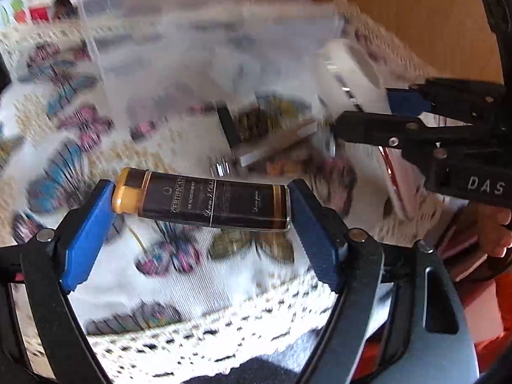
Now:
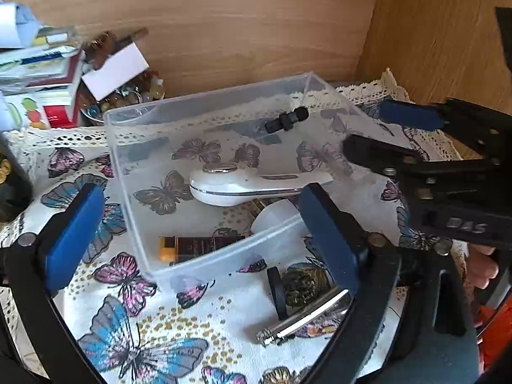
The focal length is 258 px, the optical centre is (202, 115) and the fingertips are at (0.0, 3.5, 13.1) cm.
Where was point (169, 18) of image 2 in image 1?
out of view
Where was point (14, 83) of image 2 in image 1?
out of view
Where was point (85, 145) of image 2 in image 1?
[60, 39]
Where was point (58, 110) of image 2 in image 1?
[41, 12]
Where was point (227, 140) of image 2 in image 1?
[186, 36]
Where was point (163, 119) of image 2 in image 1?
[127, 15]
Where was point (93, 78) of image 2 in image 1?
out of view
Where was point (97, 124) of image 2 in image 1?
[71, 21]
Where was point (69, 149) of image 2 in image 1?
[46, 43]
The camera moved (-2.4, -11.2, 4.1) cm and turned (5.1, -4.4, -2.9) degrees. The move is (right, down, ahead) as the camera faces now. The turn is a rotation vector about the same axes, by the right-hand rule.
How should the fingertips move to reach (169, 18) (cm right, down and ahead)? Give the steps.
Same point in image 1: out of view, so can't triangulate
Estimated depth ≈ 32.5 cm
Right of the camera ≈ -4.3 cm
Down from the camera ≈ -12.9 cm
From the fingertips = (right, down, depth) − fingertips = (-4.3, -12.9, 32.5) − (0.0, 3.5, 13.1) = (-4.3, -16.4, 19.4) cm
Would the fingertips close on that exact spot? no
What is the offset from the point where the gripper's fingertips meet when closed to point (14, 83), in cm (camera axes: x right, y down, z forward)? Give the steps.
Same point in image 1: out of view, so can't triangulate
Estimated depth ≈ 19.0 cm
Right of the camera ≈ -17.4 cm
Down from the camera ≈ -3.0 cm
From the fingertips = (right, down, depth) − fingertips = (-17.4, -3.0, 19.0) − (0.0, 3.5, 13.1) = (-17.4, -6.5, 5.9) cm
Would the fingertips close on that exact spot? no
